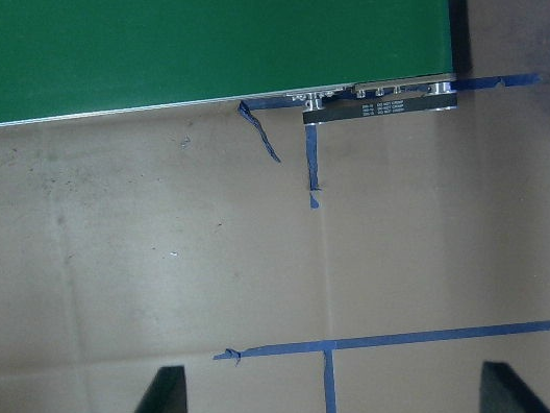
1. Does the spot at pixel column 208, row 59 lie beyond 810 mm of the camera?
nope
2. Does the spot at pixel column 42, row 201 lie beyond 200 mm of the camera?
yep
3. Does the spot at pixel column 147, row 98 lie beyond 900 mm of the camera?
nope
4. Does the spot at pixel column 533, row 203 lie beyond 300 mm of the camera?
yep
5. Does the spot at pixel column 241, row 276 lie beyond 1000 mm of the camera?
nope
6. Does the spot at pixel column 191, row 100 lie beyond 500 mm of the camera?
nope
